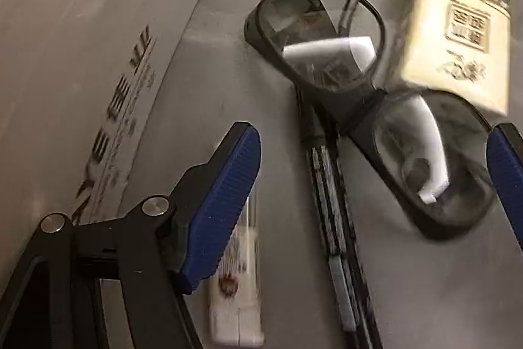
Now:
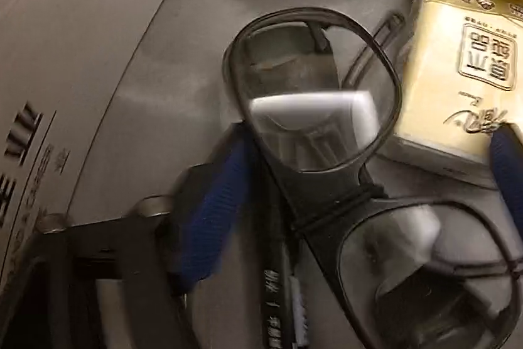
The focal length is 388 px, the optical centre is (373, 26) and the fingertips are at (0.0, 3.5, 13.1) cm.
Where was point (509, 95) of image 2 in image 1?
[485, 56]
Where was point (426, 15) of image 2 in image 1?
out of view
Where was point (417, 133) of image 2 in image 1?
[418, 77]
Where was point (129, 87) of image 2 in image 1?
[194, 30]
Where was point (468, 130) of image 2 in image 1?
[455, 77]
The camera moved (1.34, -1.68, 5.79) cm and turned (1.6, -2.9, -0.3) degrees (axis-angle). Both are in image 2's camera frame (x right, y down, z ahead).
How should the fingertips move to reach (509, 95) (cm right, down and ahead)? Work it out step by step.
In image 1: (485, 56)
Lens distortion: too large to triangulate
Depth by eye ~ 13.6 cm
Right of the camera ~ 5.1 cm
Down from the camera ~ 2.6 cm
From the fingertips = (right, down, depth) - fingertips = (5.1, 2.6, 13.6) - (0.0, 3.5, 13.1) = (5.1, -0.9, 0.5) cm
Between the fingers? no
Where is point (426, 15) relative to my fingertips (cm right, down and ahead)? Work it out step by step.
In image 1: out of view, so can't triangulate
Depth by eye ~ 15.0 cm
Right of the camera = (x - centre x) * depth / focal length = (426 - 373) * 15.0 / 388 = 2.0 cm
Down from the camera = (y - centre y) * depth / focal length = (15 - 26) * 15.0 / 388 = -0.4 cm
From the fingertips = (right, down, depth) - fingertips = (2.0, -0.4, 15.0) - (0.0, 3.5, 13.1) = (2.0, -3.9, 1.9) cm
Between the fingers? no
